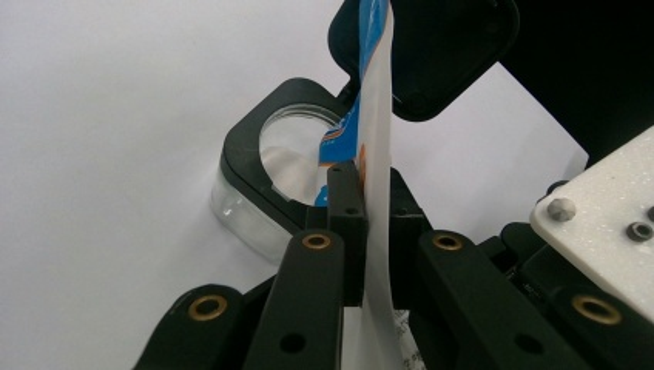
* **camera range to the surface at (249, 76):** 26.9 cm.
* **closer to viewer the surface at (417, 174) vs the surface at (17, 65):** The surface at (17, 65).
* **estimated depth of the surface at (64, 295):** 17.3 cm.
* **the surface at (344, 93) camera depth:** 19.0 cm.
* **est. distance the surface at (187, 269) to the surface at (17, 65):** 16.4 cm.
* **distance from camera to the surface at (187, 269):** 20.0 cm.
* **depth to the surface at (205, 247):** 20.8 cm.
